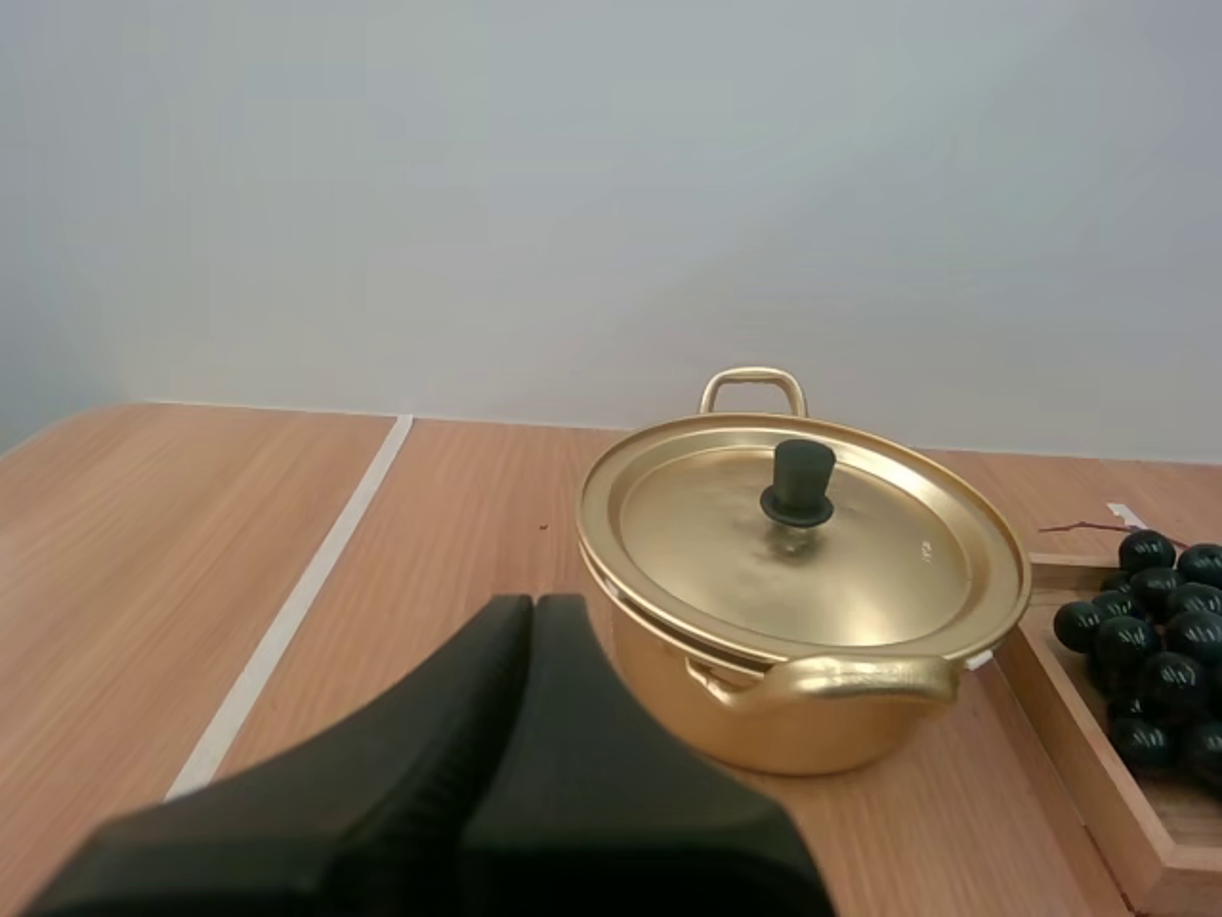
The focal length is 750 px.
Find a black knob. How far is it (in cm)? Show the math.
Location: (795, 501)
Opposite edges: (796, 526), (799, 440)
Size in pixels = √((799 − 796)² + (526 − 440)²) = 86 px
Actual size ≈ 3.3 cm
Distance = focal length × actual size ÷ size in pixels = 750 × 3.3 ÷ 86 = 28.8 cm
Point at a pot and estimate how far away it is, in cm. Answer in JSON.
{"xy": [808, 581], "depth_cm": 26.1}
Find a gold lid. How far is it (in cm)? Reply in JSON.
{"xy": [913, 572], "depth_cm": 27.0}
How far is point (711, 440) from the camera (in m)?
0.350
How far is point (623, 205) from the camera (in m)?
0.432
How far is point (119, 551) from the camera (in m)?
0.366
